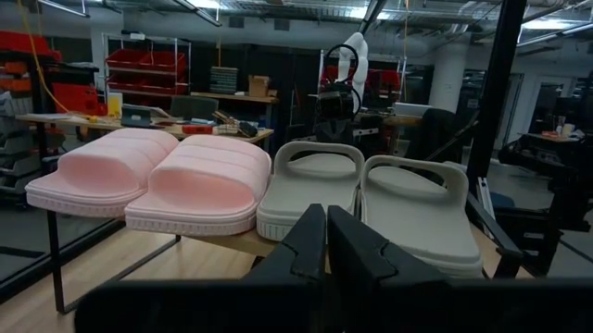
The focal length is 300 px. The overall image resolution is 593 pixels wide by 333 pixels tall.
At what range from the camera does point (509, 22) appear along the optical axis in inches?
25.28

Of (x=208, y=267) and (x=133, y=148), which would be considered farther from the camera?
(x=208, y=267)

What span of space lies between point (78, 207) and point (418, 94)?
15.364 ft

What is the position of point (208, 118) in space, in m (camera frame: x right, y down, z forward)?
(-0.847, -0.474, 2.813)

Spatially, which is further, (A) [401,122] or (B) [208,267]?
(A) [401,122]

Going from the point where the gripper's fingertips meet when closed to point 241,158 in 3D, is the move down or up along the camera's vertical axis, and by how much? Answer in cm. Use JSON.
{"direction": "up", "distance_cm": 2.9}

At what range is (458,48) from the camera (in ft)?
13.83

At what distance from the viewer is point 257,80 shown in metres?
4.50

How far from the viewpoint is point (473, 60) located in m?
4.21

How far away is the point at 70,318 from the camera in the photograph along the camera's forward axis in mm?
331

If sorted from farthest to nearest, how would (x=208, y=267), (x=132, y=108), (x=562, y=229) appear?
(x=132, y=108) → (x=562, y=229) → (x=208, y=267)

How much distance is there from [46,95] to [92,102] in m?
0.35

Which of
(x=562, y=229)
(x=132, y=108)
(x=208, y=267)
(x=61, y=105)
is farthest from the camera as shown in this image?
(x=61, y=105)

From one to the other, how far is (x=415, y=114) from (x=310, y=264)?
2.58 metres

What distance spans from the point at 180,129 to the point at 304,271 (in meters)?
2.46

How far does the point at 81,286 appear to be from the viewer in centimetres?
38.5

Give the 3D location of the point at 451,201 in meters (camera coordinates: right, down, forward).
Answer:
(0.142, 0.030, 0.276)

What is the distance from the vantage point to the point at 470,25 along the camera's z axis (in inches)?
164.46

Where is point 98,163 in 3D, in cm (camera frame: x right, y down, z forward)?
(-17.5, -0.5, 26.2)

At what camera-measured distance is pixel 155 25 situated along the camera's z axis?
14.771 feet

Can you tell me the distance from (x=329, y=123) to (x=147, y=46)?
4833mm

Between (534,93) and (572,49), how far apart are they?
0.69 meters

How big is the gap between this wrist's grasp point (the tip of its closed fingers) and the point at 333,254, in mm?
18

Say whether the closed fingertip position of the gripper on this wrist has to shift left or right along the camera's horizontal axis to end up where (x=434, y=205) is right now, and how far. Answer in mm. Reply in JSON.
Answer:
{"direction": "right", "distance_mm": 115}

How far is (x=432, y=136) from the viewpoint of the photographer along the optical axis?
2.08 m

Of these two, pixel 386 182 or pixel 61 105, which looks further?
pixel 61 105

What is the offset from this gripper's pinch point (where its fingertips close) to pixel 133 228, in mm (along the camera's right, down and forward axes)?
(-122, 21, 93)
